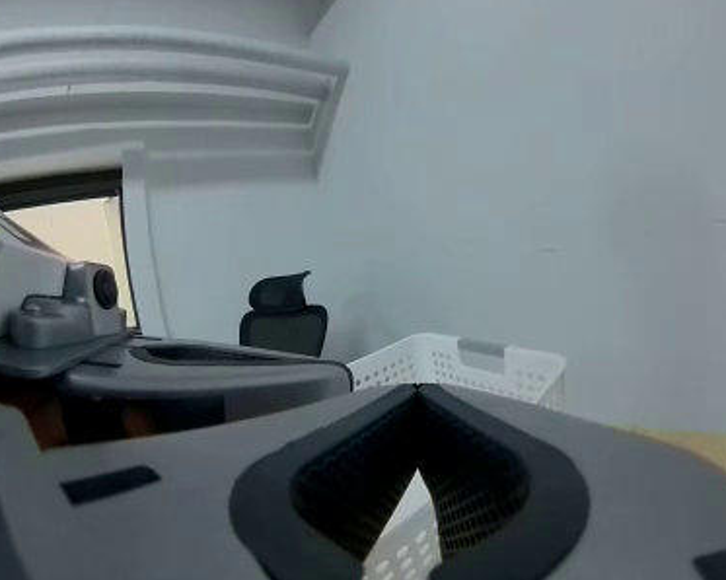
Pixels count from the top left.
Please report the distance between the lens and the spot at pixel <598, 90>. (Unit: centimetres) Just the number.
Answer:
44.5
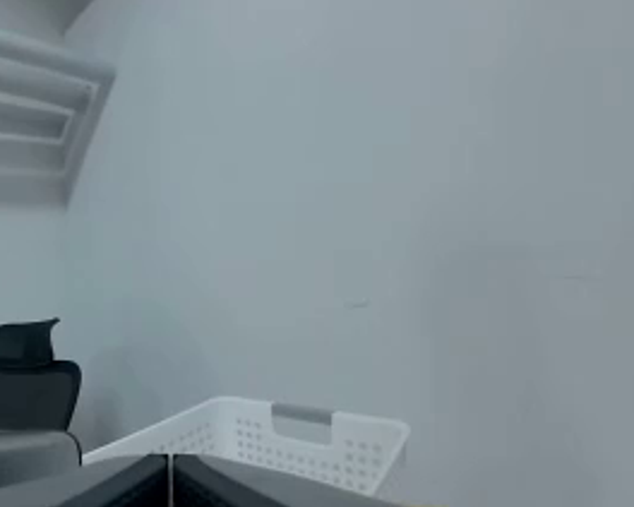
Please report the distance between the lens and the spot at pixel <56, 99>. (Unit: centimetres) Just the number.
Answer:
113.2
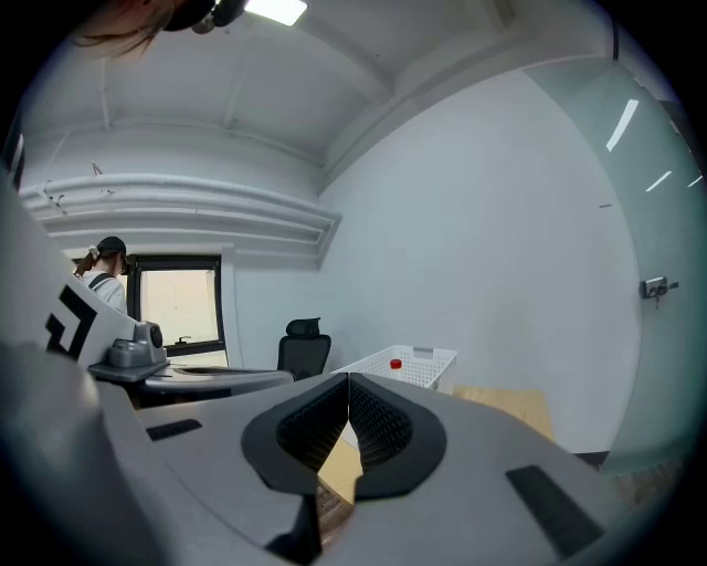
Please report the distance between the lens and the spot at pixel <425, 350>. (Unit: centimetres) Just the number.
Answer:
54.3
